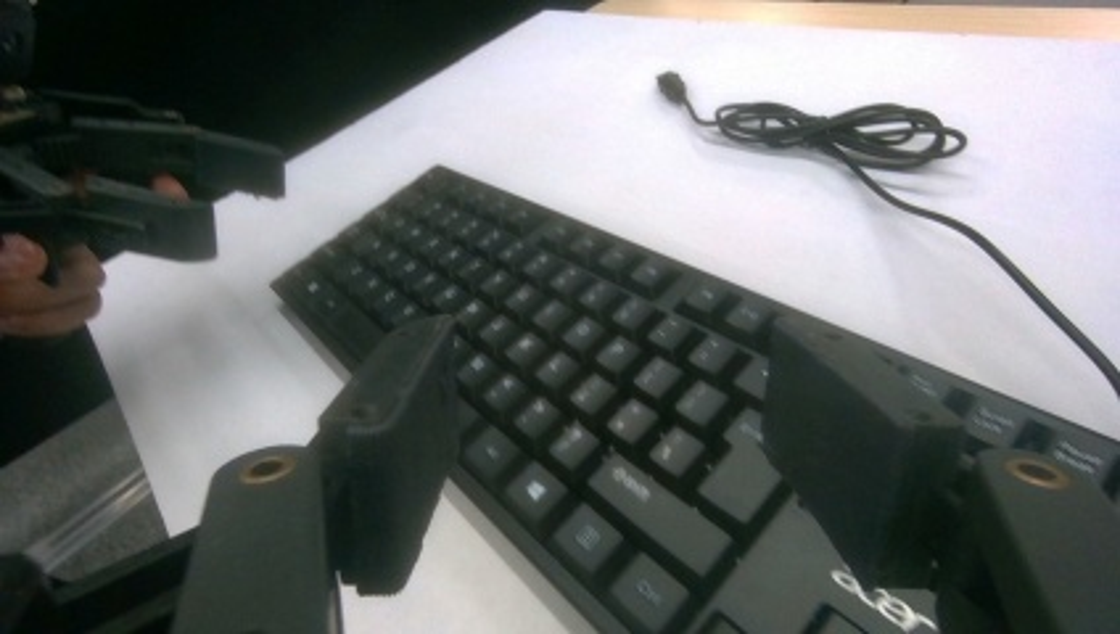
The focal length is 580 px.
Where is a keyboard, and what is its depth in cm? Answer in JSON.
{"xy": [616, 471], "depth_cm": 18.2}
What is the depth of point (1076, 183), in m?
0.244
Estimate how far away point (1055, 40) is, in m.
0.327
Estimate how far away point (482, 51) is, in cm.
57.1
